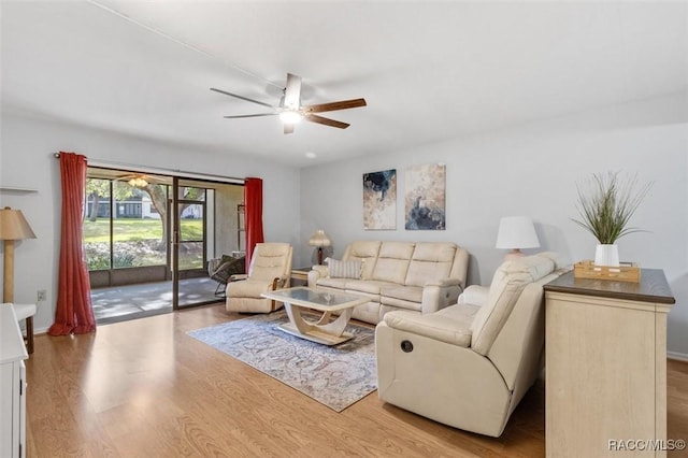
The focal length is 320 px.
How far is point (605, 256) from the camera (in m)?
1.849
